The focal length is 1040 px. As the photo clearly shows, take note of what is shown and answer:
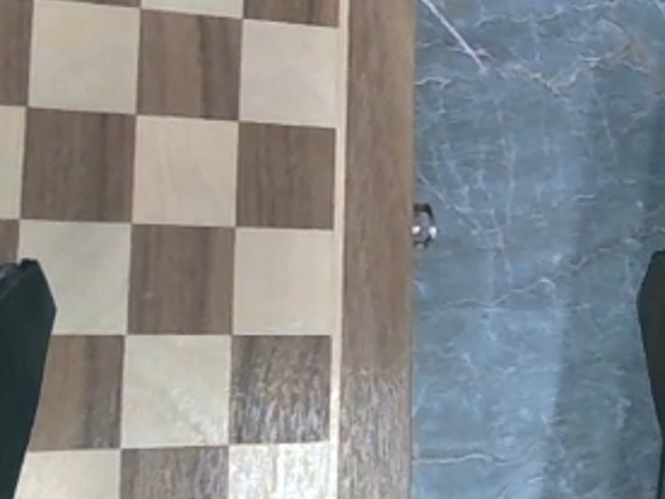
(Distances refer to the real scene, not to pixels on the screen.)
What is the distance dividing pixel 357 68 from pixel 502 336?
0.106 metres

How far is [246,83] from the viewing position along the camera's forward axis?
0.995 feet

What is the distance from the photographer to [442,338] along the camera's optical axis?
1.145 feet

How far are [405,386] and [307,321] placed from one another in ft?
0.123

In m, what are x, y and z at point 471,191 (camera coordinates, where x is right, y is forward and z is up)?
(0.047, 0.353, 0.020)

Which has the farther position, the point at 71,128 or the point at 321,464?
the point at 321,464

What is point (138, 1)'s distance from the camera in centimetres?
29.3

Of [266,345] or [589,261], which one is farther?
[589,261]

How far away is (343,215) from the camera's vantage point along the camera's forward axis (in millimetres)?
313

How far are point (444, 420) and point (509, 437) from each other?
0.082 feet

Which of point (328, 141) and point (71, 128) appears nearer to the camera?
point (71, 128)

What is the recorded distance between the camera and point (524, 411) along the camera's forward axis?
0.358 m

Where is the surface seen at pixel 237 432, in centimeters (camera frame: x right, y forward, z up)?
(-2.7, 30.2, -5.1)

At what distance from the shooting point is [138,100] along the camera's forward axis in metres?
0.293

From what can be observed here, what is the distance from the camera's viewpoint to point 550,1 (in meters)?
0.364

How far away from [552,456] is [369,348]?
0.292 feet

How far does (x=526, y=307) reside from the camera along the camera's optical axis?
0.359m

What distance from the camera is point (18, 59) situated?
0.283 metres

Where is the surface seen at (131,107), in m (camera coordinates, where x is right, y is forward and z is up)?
(-0.057, 0.293, 0.040)

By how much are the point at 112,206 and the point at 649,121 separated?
200mm

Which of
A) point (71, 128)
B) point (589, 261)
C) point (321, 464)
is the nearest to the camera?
point (71, 128)

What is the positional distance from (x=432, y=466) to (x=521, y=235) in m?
0.083

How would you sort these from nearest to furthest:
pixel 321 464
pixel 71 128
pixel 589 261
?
1. pixel 71 128
2. pixel 321 464
3. pixel 589 261
